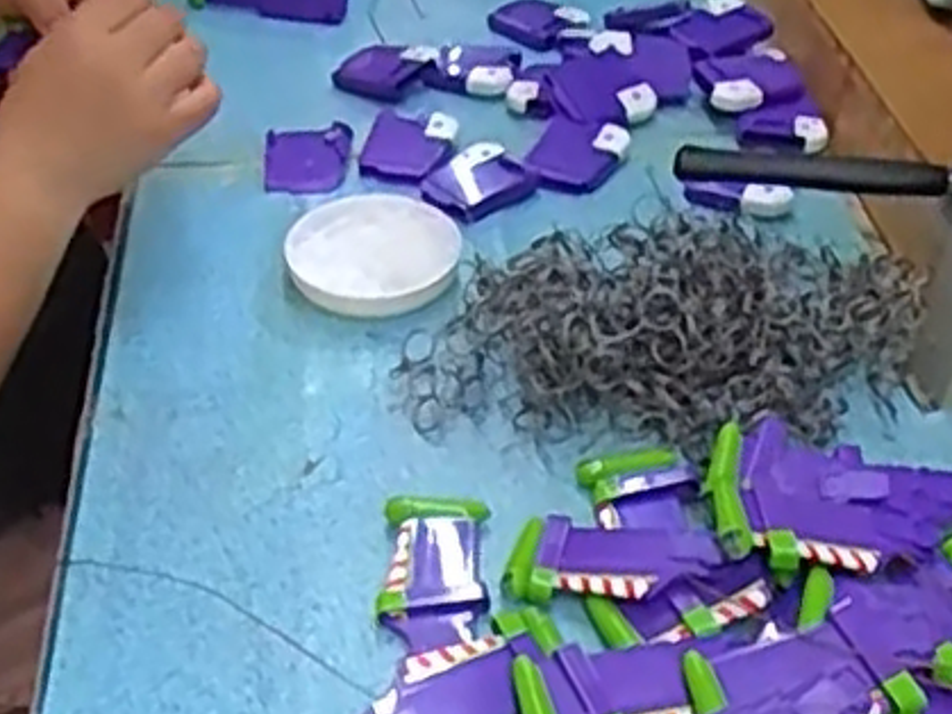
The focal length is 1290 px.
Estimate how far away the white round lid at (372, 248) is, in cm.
68.6
